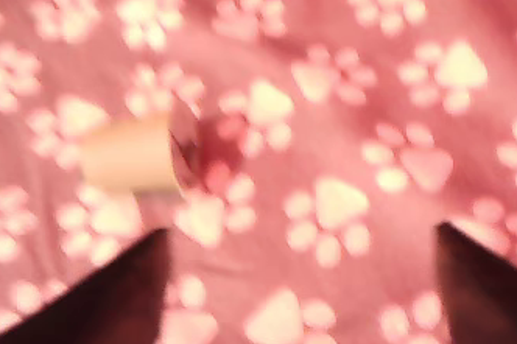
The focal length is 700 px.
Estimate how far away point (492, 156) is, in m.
0.259
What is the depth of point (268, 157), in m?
0.272
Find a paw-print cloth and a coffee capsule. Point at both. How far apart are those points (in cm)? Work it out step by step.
Paw-print cloth: pixel (516, 24), depth ≈ 28.7 cm
Coffee capsule: pixel (134, 154), depth ≈ 25.1 cm
Gap in the image plane ≈ 15.7 cm
Depth gap = 28.7 − 25.1 = 3.6 cm
Distance = √(gap in the image plane² + depth gap²) = √(15.7² + 3.6²) = 16.1 cm
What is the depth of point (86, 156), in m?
0.259
